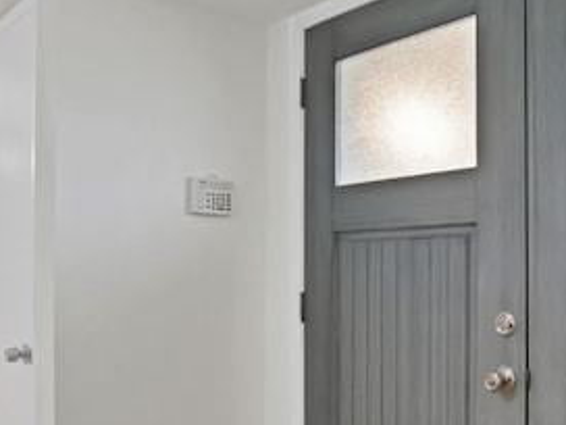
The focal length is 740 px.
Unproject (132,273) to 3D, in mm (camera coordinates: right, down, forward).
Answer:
(-504, 214, 2552)

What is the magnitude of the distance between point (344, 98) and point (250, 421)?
4.12ft

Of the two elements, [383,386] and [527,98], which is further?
[383,386]

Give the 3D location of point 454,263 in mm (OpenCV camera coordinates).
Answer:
(510, 152, 2153)

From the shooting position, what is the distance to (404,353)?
2288mm

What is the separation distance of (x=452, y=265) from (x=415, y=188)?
276 millimetres

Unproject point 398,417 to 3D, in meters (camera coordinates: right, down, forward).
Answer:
(0.37, 0.66, 2.29)

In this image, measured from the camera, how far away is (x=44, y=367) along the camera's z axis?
7.97 feet

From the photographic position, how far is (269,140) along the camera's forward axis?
291 centimetres

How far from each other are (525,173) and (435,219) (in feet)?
1.10

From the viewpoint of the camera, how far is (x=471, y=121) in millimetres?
2157

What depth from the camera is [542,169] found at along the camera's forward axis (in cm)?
192

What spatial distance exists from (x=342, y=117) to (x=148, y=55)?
0.69m

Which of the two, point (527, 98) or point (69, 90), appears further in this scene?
point (69, 90)

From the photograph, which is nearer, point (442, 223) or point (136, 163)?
point (442, 223)

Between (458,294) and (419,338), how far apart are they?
0.69 ft

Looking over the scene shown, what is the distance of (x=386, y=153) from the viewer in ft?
7.98

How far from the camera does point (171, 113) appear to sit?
2.68 m

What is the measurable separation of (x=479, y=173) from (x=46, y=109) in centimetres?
139

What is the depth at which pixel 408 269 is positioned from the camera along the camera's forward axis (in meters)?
2.30

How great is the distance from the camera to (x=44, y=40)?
2.54 metres
